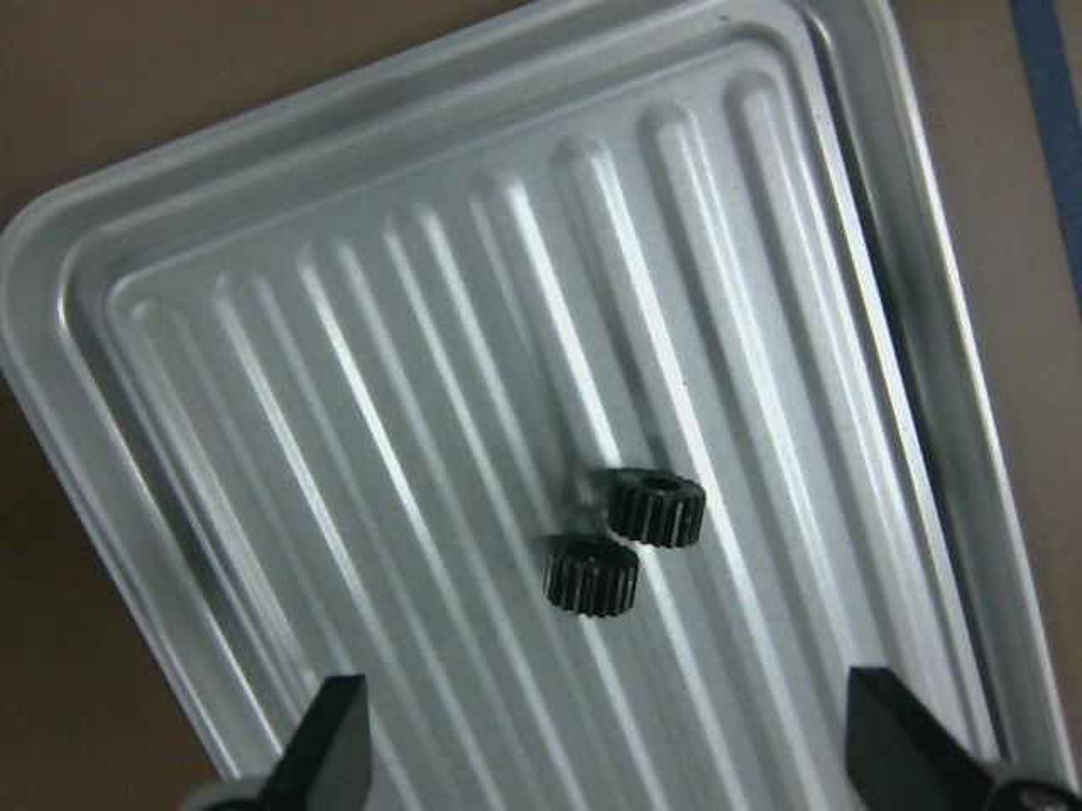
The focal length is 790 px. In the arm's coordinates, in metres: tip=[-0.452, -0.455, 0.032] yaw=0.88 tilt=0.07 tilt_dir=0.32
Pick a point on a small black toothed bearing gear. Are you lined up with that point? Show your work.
Small black toothed bearing gear: pixel (655, 507)
Where the gripper would land: (581, 607)
Offset right in the image ~ 0.014 m
Offset up in the image ~ 0.033 m
Image right, in the arm's axes = (cos(yaw), sin(yaw)) = (cos(0.88), sin(0.88)) = (0.637, 0.771)
Image up, in the arm's axes = (-sin(yaw), cos(yaw)) = (-0.771, 0.637)
Move = offset right * image right + offset up * image up = 0.014 * (0.637, 0.771) + 0.033 * (-0.771, 0.637) = (-0.017, 0.032) m
New position = tip + move = (-0.452, -0.455) + (-0.017, 0.032) = (-0.469, -0.423) m
Length of the move = sqrt((-0.017)**2 + 0.032**2) = 0.036 m
Lined up (within 0.02 m)? 0.036 >= 0.02, so no
